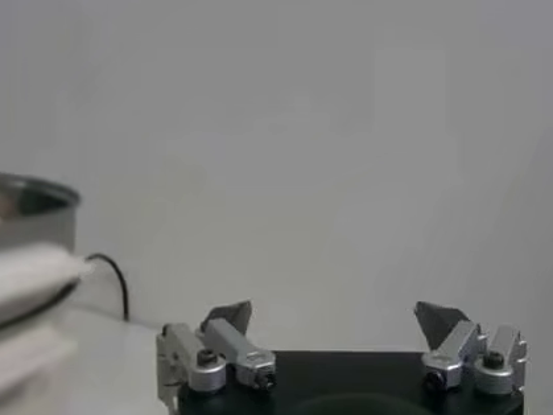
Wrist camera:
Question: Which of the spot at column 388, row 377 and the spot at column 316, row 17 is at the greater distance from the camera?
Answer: The spot at column 316, row 17.

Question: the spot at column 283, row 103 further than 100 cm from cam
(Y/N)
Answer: N.

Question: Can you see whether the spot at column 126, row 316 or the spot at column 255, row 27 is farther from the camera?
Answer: The spot at column 126, row 316.

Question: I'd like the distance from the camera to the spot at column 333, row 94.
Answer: Approximately 51.3 cm.

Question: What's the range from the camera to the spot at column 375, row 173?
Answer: Approximately 50.3 cm.

